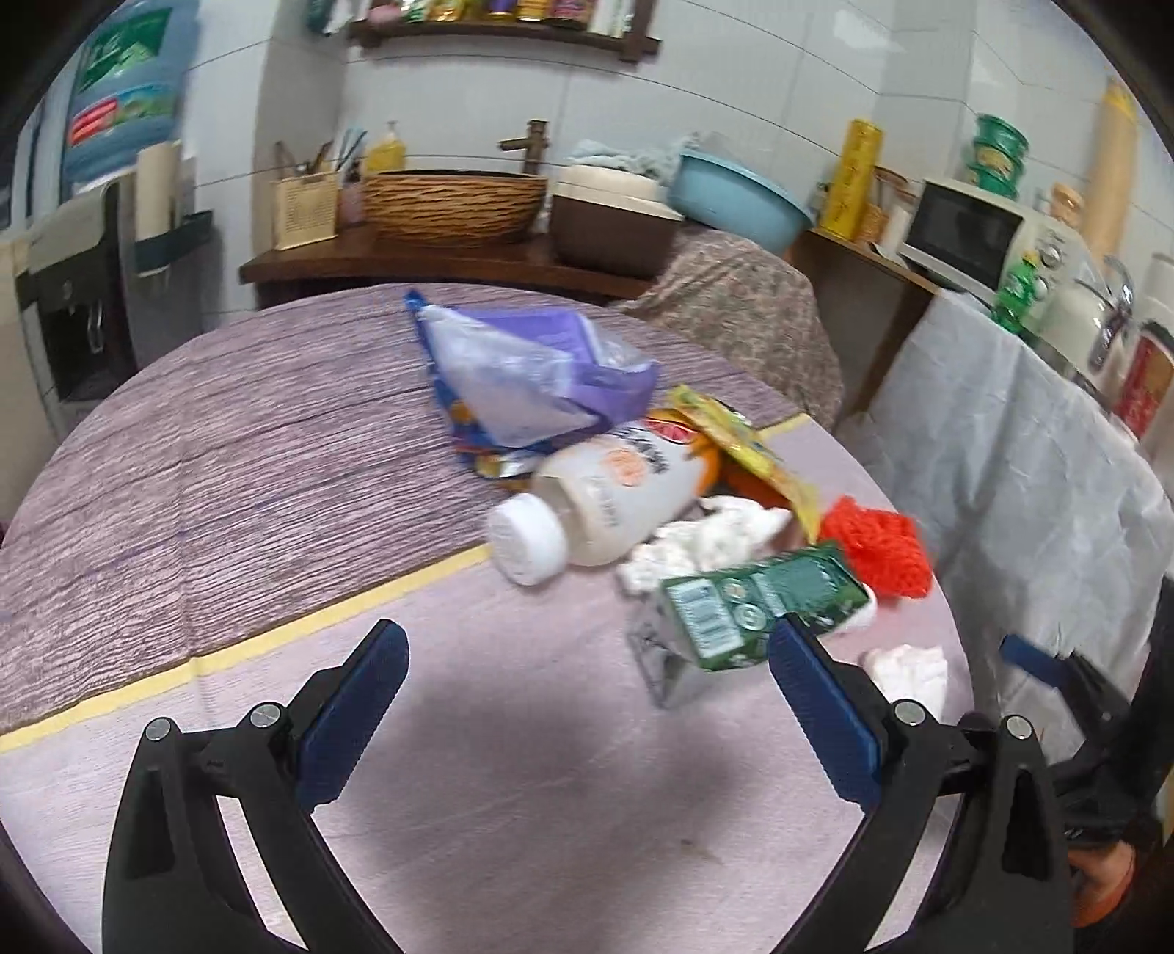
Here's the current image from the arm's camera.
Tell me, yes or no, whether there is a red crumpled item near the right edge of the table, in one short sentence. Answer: Yes, a red crumpled item lies near the table's right edge.
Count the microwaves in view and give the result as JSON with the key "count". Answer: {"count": 1}
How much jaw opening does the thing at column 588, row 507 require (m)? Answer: 0.055 meters
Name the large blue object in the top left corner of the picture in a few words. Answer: A large water bottle
